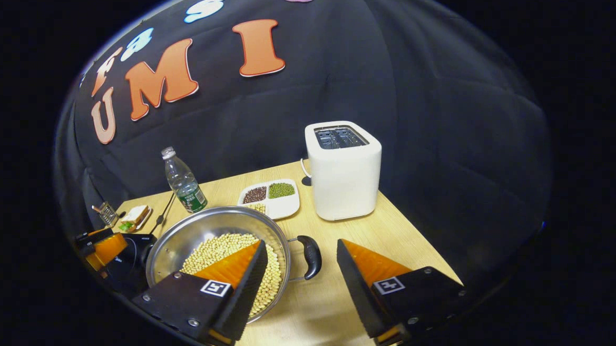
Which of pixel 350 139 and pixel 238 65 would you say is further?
pixel 238 65

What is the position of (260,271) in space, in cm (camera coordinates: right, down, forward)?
(-3.6, 8.8, 10.7)

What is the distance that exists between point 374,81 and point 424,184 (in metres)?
0.541

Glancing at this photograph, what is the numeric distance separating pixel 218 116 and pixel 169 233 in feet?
1.523

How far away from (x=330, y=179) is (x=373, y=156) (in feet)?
0.262

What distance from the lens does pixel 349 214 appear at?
299mm

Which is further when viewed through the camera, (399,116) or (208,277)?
(399,116)

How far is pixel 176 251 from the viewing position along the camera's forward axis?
229 millimetres

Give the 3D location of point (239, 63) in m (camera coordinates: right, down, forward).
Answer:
(-0.234, -0.437, 0.437)

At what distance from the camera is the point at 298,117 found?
59.9cm

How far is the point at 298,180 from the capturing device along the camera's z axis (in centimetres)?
48.4

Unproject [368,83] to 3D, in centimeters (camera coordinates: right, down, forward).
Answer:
(25.6, -41.8, 58.0)

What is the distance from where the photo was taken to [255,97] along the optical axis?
0.518 metres

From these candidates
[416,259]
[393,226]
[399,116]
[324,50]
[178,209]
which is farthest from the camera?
[399,116]

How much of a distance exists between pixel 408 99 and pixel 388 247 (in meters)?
0.653

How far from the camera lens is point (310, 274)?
16.9 centimetres

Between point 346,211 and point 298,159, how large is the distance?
433 millimetres

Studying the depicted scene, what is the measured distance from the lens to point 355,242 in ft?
0.871

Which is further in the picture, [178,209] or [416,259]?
[178,209]

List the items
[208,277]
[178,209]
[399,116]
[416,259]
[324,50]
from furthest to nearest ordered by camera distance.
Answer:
1. [399,116]
2. [324,50]
3. [178,209]
4. [416,259]
5. [208,277]

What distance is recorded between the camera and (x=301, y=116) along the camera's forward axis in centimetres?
60.0

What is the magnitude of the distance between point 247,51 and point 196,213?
602 mm

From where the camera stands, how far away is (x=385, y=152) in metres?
0.772
